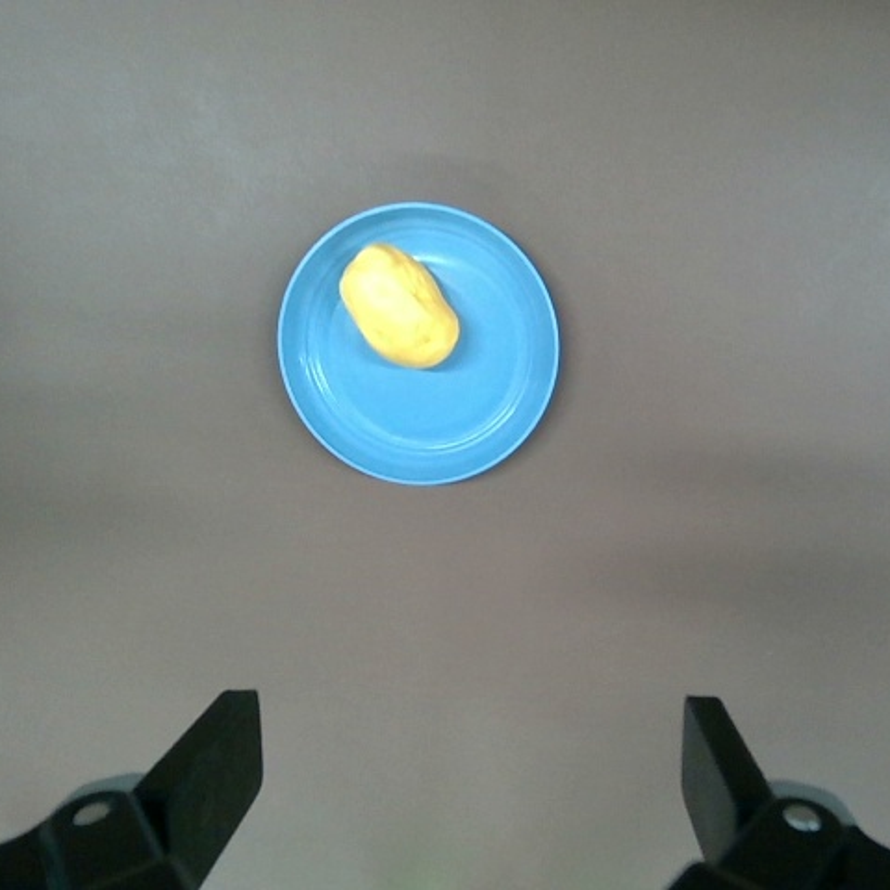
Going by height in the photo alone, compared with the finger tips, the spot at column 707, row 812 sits lower.
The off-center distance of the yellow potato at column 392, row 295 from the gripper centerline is 7 cm left.
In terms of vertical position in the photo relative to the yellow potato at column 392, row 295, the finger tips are further down.
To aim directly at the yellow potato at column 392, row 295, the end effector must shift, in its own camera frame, up.
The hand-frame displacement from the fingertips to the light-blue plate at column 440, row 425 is 5 cm left, 3 cm up and 38 cm forward.
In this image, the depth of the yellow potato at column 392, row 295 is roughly 47 cm.
